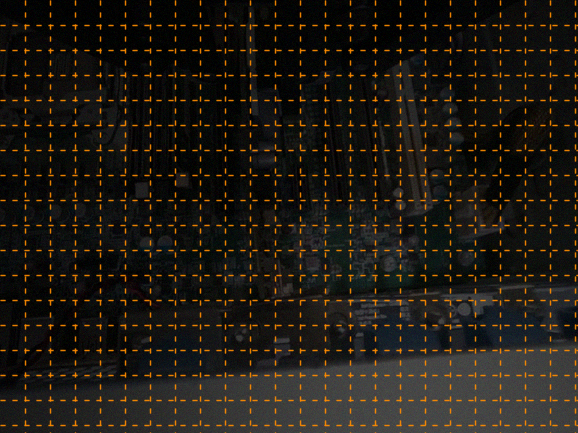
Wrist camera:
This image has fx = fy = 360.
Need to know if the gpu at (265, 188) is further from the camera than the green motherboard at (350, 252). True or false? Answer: false
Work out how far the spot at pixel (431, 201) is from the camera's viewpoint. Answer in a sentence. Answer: It's roughly 179 millimetres from the lens.
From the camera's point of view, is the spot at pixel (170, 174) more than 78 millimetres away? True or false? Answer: true
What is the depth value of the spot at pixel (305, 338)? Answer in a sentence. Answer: It's 72 millimetres away.
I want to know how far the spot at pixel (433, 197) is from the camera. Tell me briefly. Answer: 188 millimetres.
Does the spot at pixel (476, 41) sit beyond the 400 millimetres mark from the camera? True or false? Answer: false
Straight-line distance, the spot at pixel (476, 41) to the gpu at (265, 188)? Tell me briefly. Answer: 144 millimetres
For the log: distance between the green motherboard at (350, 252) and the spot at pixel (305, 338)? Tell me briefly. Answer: Close to 118 millimetres.
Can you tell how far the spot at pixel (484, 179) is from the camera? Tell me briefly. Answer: Close to 188 millimetres.
